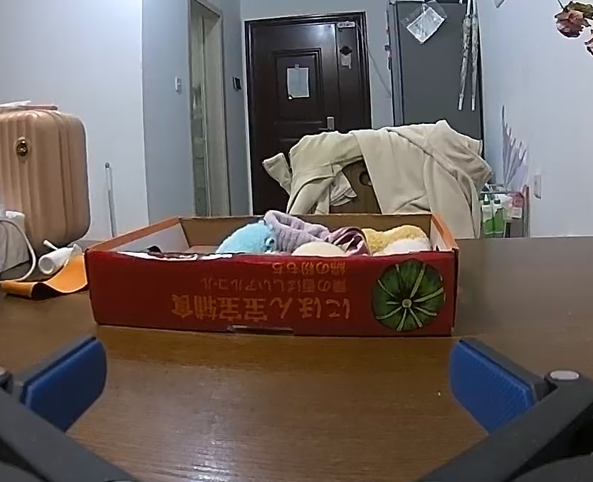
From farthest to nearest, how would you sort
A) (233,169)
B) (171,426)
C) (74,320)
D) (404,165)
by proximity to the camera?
(233,169), (404,165), (74,320), (171,426)

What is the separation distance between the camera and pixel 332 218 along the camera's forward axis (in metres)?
0.645

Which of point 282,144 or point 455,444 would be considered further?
point 282,144

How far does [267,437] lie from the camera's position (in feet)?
0.926

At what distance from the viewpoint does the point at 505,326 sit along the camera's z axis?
1.404ft

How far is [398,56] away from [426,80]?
0.228 metres

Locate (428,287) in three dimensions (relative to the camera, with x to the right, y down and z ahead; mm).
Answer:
(104, 37, 409)

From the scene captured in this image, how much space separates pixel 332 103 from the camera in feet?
16.115

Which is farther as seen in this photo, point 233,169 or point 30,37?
point 233,169

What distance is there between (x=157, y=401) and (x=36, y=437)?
274 mm

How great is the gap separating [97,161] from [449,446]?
312.0 cm

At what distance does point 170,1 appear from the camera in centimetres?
323.7

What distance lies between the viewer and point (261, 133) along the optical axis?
5068 mm

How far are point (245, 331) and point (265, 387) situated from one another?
108 millimetres

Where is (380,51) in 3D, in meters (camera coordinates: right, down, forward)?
(0.801, -1.776, 4.729)

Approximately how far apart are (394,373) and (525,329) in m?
0.137

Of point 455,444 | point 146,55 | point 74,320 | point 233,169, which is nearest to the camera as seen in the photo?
point 455,444

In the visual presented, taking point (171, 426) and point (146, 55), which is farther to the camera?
point (146, 55)

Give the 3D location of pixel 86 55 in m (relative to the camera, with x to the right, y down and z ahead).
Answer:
(-1.286, -1.127, 2.925)

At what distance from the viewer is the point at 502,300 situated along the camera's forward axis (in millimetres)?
499

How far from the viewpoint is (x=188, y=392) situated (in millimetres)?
339

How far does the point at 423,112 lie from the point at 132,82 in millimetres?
1781

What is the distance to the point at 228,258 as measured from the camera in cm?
43.2
